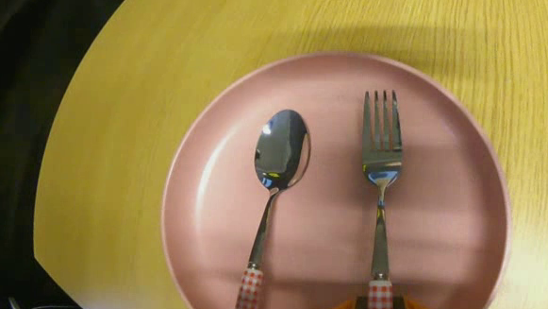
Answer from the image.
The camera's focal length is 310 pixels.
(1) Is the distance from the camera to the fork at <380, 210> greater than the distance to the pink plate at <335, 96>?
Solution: no
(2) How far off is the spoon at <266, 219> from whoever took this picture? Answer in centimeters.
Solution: ~17.9 cm
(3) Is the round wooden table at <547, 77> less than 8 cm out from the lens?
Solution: no
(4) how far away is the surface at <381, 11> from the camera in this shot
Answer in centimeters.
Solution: ~20.8 cm
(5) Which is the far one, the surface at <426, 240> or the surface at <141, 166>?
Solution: the surface at <141, 166>
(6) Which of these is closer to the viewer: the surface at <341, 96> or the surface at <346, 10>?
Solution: the surface at <341, 96>
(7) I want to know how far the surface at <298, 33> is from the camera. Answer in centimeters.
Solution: ~23.1 cm
